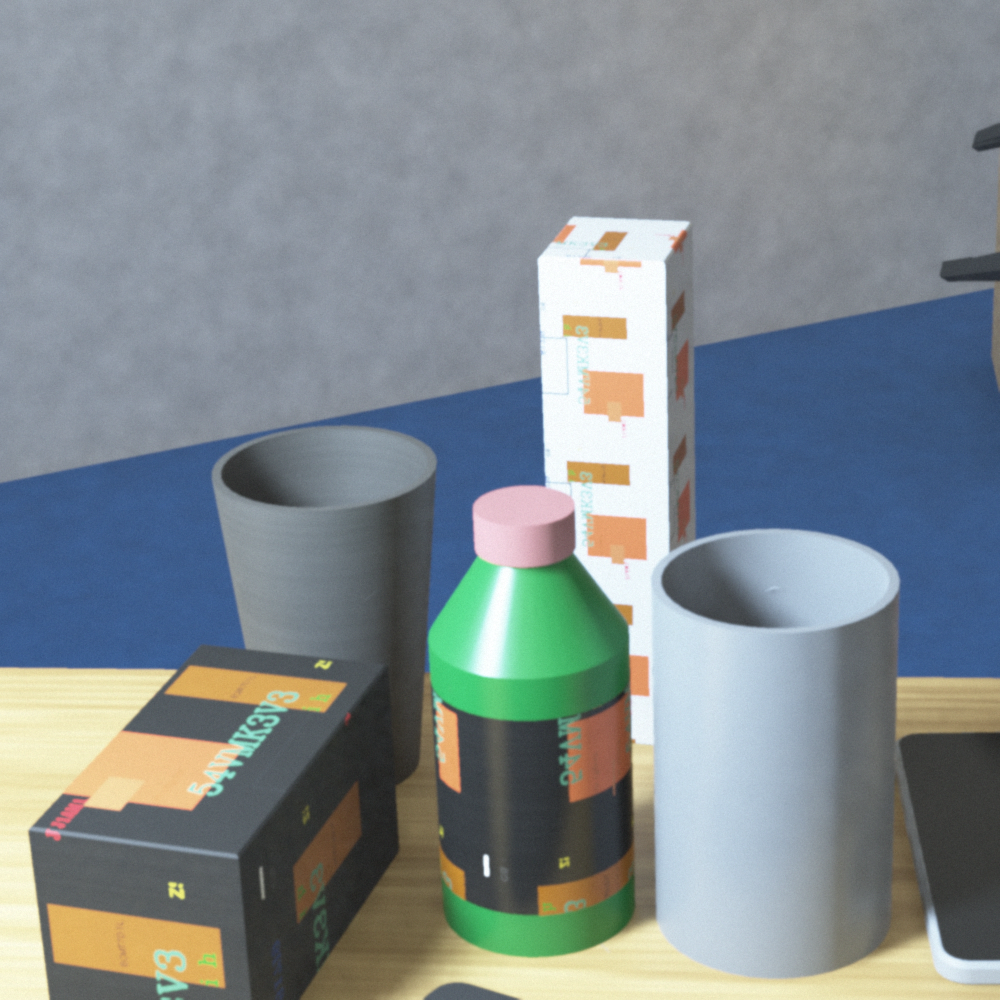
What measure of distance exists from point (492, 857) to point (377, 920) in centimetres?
5.5

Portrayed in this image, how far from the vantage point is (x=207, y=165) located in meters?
3.390

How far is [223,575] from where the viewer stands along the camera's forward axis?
3119 mm

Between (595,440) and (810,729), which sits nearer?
(810,729)

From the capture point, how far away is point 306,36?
338.6 centimetres

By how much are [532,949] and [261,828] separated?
10.5 centimetres

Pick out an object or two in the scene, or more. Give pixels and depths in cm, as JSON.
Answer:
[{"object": "cup", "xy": [336, 554], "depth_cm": 82.9}, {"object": "mug", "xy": [774, 750], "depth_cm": 73.5}]

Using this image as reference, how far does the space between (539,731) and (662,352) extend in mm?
153

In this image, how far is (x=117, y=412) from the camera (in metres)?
3.457

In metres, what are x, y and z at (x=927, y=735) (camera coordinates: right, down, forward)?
(0.146, 0.081, 0.883)

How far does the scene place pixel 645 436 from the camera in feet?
2.805

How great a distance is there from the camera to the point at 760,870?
29.59 inches

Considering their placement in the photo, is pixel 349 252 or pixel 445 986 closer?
pixel 445 986

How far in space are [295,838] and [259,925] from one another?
32 millimetres

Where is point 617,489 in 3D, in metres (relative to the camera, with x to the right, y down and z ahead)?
(0.039, -0.004, 0.865)

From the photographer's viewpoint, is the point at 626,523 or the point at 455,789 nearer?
the point at 455,789

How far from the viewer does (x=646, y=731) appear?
0.899 meters

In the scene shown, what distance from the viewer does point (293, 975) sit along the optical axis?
0.757 meters
